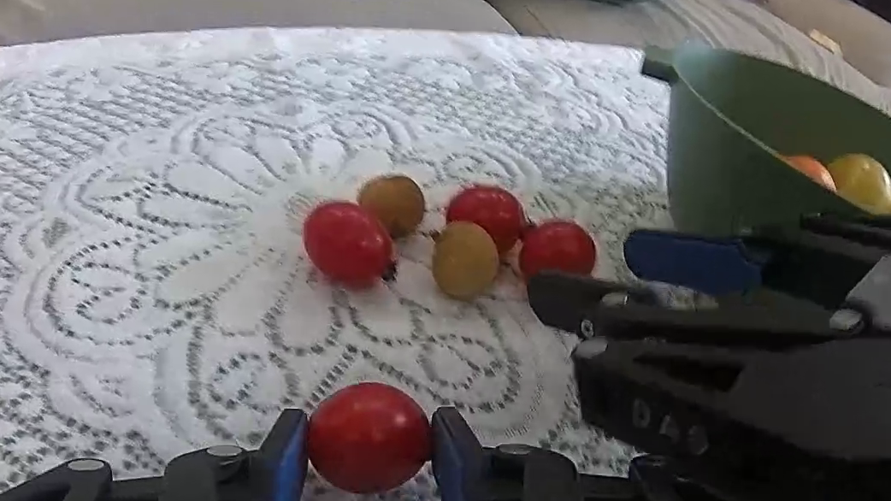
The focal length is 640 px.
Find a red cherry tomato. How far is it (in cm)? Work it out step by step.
Position in the image: (369, 448)
Opposite edges: (369, 382), (369, 493)
Size in pixels = 493 - 382 = 111 px
Physical size: about 2.7 cm
Distance from the camera = focal length * physical size / size in pixels = 640 * 2.7 / 111 = 15.6 cm
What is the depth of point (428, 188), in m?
0.301
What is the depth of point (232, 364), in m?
0.201
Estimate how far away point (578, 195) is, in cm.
31.3
